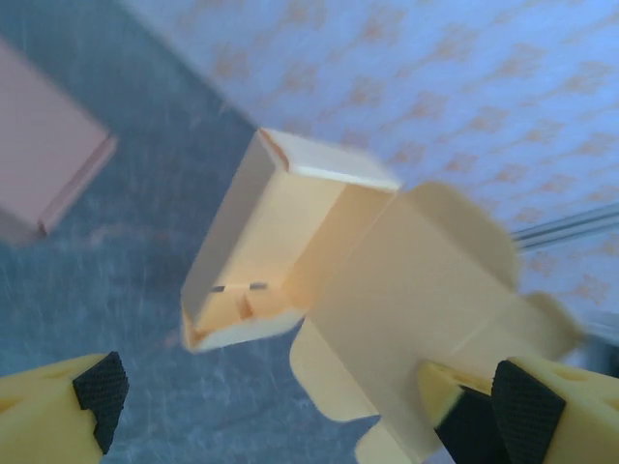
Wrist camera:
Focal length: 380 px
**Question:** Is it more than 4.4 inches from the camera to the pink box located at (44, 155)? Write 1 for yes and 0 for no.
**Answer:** 1

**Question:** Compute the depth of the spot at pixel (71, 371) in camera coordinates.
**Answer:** About 3.1 inches

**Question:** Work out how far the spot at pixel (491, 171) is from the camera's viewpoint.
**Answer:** About 25.6 inches

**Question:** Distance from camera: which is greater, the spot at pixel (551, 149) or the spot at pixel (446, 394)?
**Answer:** The spot at pixel (551, 149)

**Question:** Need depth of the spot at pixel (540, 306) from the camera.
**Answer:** About 8.6 inches

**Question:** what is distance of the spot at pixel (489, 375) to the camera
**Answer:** About 9.4 inches

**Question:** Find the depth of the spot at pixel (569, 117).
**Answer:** About 21.6 inches

